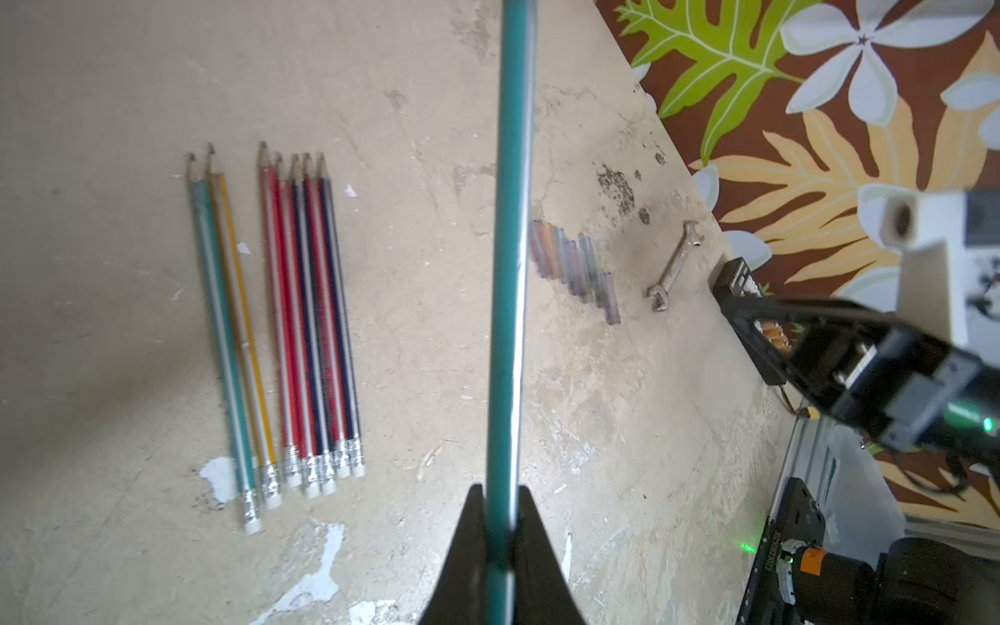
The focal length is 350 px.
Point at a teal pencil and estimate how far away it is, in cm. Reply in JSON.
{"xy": [199, 189], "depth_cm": 19.0}
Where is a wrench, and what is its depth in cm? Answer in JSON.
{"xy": [692, 239], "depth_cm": 42.6}
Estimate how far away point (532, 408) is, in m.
0.27
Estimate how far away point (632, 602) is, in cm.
27.4
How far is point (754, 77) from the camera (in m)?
0.43
